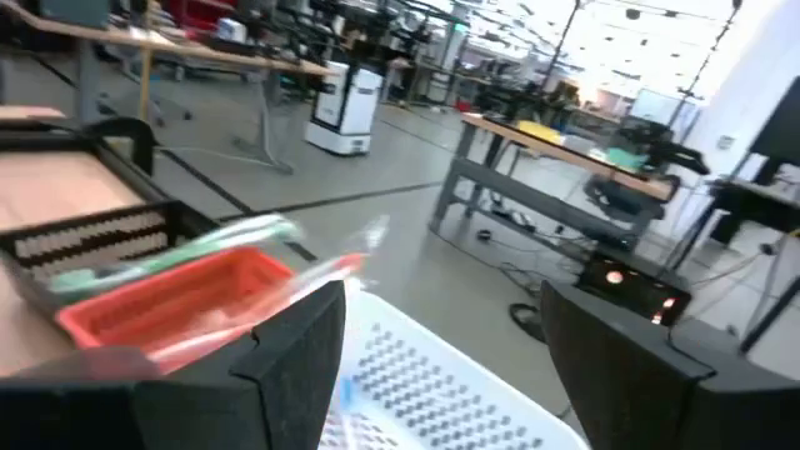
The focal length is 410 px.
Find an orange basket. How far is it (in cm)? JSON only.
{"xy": [143, 314], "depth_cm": 29.1}
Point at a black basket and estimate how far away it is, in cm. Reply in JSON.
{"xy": [129, 233], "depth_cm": 37.4}
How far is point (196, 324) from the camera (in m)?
0.33
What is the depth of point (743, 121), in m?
3.68
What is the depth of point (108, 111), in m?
2.84
